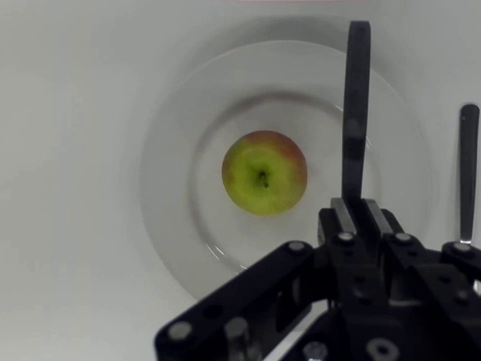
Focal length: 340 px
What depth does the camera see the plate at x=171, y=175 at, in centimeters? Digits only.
31.1
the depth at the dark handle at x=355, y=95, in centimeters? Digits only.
16.3
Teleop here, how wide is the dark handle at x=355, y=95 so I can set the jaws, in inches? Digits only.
0.5
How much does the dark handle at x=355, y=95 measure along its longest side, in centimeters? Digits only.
8.4
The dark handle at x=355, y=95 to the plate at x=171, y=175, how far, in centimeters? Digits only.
20.5
